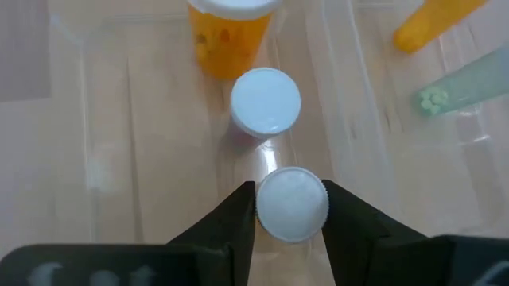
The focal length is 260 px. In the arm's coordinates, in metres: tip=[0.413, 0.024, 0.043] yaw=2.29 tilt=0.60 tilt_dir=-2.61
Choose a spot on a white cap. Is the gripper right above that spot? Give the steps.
White cap: pixel (292, 204)
Going straight down, the gripper lands at: (280, 188)
Error right in the picture ≈ 0.000 m
Error up in the picture ≈ -0.006 m
Picture right, in the arm's axes = (cos(yaw), sin(yaw)) = (cos(2.29), sin(2.29)) = (-0.659, 0.752)
Picture up, in the arm's axes = (-sin(yaw), cos(yaw)) = (-0.752, -0.659)
Move = error right · picture right + error up · picture up = 0.000 · (-0.659, 0.752) + (-0.006) · (-0.752, -0.659) = (0.005, 0.004) m
Target = tip + move = (0.413, 0.024) + (0.005, 0.004) = (0.418, 0.028) m
Length of the move = √(0.005² + 0.004²) = 0.006 m
Lined up (within 0.02 m)? 0.006 < 0.02, so yes
